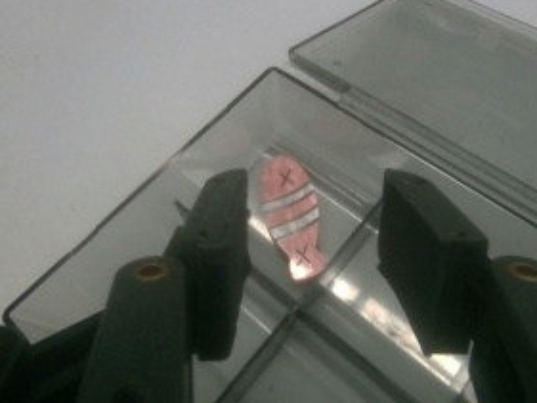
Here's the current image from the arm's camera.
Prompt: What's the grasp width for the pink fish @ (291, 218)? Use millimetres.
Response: 23 millimetres

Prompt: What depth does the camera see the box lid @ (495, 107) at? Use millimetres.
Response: 195 millimetres

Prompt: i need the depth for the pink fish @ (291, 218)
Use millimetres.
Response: 170 millimetres

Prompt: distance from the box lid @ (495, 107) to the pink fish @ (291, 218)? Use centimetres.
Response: 11.2 centimetres

